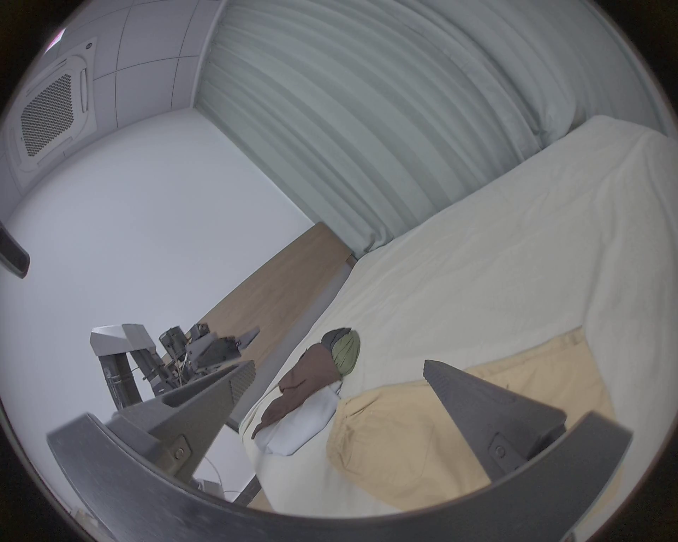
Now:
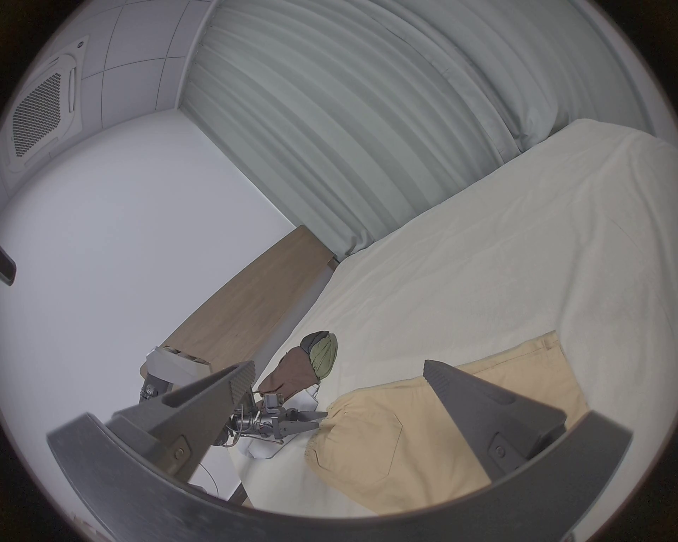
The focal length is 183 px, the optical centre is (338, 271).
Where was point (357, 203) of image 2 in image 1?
[376, 200]
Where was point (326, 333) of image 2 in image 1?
[348, 330]
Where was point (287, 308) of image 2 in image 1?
[306, 305]
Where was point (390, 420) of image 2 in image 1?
[420, 416]
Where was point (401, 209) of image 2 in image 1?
[421, 205]
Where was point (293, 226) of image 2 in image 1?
[312, 222]
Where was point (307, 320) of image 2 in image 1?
[326, 316]
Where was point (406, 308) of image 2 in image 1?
[432, 305]
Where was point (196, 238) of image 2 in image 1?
[215, 235]
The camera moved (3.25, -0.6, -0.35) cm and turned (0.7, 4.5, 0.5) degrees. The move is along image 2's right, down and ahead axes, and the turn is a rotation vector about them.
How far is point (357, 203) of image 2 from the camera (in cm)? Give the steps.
Match in image 1: (376, 200)
Lens distortion: small
With the camera's turn undone = (376, 200) rotated by (-0.7, -4.5, -0.5) degrees = (360, 203)
Parallax in x = 360 − 357 = 3 px, too small to triangulate
Estimated depth ≈ 124.4 cm
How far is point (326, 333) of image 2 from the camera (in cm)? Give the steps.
Match in image 1: (348, 330)
Lens distortion: small
With the camera's turn undone = (348, 330) rotated by (-0.7, -4.5, -0.5) degrees = (334, 332)
Parallax in x = 334 − 326 = 8 px, too small to triangulate
Estimated depth ≈ 66.7 cm
